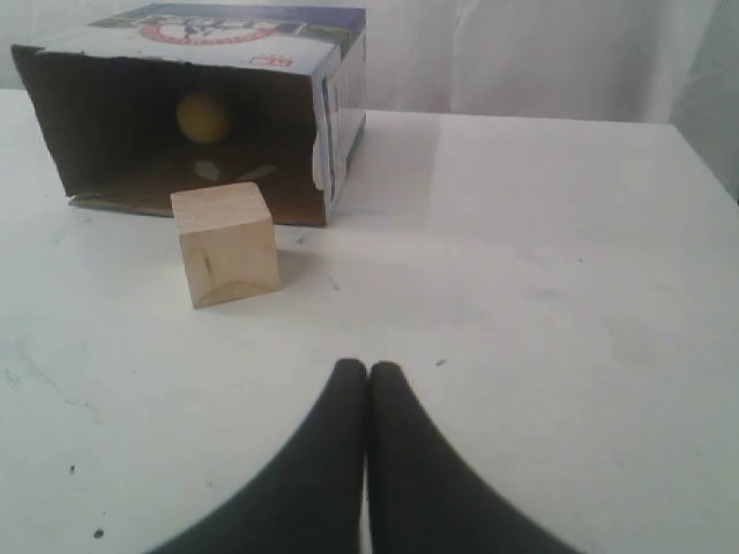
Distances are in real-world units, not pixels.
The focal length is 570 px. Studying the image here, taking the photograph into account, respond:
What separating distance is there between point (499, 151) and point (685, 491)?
15.59 inches

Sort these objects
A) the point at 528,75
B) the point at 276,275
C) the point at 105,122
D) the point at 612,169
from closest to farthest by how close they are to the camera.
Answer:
the point at 276,275 → the point at 105,122 → the point at 612,169 → the point at 528,75

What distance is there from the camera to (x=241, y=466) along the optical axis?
0.949 feet

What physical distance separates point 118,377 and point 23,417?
0.165 feet

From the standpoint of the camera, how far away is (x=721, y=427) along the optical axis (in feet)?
1.016

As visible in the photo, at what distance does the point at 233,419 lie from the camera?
1.029 feet

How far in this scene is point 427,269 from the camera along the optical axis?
1.407 ft

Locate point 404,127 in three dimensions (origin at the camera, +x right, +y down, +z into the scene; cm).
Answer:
(4.2, -14.5, 65.8)

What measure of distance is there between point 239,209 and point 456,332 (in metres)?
0.166

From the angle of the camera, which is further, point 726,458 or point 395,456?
point 726,458

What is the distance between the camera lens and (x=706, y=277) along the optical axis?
0.422m

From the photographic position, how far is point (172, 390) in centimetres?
33.1

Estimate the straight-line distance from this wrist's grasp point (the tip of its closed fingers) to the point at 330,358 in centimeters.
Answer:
23.5

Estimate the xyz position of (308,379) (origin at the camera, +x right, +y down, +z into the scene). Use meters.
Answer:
(-0.035, 0.075, 0.337)

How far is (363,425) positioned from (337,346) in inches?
10.66

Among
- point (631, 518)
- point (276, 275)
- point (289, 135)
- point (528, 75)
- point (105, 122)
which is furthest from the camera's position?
point (528, 75)

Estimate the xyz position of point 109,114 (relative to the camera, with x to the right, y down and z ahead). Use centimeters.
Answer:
(-23.9, -12.7, 52.9)

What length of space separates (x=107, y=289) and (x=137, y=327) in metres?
0.053

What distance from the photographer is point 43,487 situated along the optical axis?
0.280 metres

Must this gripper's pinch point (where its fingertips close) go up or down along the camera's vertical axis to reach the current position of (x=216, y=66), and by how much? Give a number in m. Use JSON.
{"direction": "up", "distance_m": 0.168}

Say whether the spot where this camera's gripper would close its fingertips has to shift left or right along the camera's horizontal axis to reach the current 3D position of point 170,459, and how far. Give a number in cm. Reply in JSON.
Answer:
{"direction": "left", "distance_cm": 10.0}

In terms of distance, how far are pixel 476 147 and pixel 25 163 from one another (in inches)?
18.11

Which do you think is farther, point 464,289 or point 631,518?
point 464,289

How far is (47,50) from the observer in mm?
427

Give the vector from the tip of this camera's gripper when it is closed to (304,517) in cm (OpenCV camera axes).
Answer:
(-0.7, -0.2, -5.5)

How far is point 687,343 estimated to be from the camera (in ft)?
1.194

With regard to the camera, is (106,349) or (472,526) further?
(106,349)
